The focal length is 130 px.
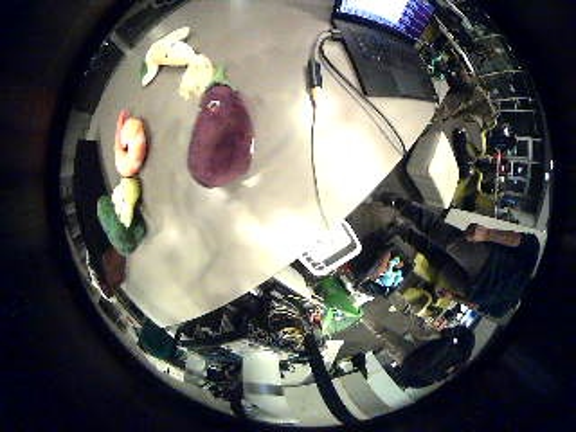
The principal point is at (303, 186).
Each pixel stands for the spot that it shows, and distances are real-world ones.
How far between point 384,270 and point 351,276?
291 millimetres

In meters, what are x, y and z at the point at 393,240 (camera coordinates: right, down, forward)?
(0.903, 0.620, 1.175)

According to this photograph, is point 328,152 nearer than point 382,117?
Yes

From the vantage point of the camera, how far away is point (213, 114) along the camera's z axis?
0.119 meters

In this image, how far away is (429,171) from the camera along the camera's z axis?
0.778 m

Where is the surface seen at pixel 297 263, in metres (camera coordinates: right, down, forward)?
(-0.059, 0.620, 0.910)

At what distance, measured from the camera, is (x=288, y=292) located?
23.63 inches

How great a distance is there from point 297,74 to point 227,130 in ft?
0.590

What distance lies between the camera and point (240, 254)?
8.40 inches

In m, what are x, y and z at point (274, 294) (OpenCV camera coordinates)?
(-0.159, 0.580, 0.549)

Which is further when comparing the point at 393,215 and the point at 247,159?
the point at 393,215

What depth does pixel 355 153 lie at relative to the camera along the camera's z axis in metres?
0.247

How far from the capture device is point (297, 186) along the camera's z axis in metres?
0.228

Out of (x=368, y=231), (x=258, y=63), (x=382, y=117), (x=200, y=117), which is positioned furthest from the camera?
(x=368, y=231)

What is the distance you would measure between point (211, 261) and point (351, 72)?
478 mm

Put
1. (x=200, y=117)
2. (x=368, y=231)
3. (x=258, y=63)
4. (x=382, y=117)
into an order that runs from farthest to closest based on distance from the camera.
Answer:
1. (x=368, y=231)
2. (x=382, y=117)
3. (x=258, y=63)
4. (x=200, y=117)

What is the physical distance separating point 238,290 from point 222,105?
334mm

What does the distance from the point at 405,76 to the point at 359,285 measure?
108.2cm

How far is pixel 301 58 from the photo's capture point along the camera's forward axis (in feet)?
0.686

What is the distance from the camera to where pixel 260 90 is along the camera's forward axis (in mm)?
200

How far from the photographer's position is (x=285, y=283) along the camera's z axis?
0.601 metres

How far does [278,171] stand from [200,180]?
116 mm

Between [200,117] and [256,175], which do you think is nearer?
[200,117]
